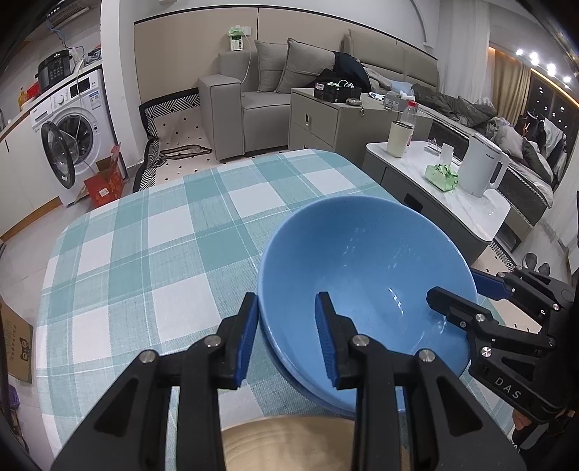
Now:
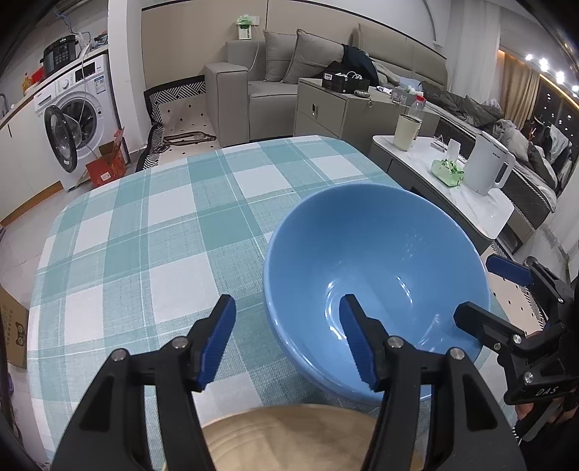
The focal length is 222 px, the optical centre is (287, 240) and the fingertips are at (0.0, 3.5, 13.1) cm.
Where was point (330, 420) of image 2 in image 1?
[329, 430]
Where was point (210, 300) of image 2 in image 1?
[211, 320]
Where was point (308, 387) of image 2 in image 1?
[308, 400]
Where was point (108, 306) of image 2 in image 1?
[114, 326]
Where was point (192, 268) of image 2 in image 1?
[193, 289]
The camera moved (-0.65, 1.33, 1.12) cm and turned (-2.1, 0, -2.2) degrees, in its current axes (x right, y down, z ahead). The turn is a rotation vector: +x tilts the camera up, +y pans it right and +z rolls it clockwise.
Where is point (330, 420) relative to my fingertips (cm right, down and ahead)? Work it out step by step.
Match in image 1: (329, 430)
Lens distortion: too large to triangulate
Depth ≈ 12.0 cm
Right of the camera ≈ 3.1 cm
Down from the camera ≈ 13.0 cm
Offset = (right, down, depth) - fingertips = (3.1, 13.0, 12.0) - (0.0, 3.5, 13.1) = (3.1, 9.5, -1.1) cm
Between the fingers? no
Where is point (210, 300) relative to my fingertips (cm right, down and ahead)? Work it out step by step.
Match in image 1: (211, 320)
Lens distortion: small
Without the rotation = (211, 320) rotated by (2.1, 0, 2.2) degrees = (209, 308)
Parallax in y = 308 - 300 = 8 px, too small to triangulate
Depth ≈ 21.1 cm
Right of the camera ≈ -7.8 cm
Down from the camera ≈ 6.1 cm
Offset = (right, down, depth) - fingertips = (-7.8, 6.1, 21.1) - (0.0, 3.5, 13.1) = (-7.8, 2.6, 8.0) cm
Between the fingers? no
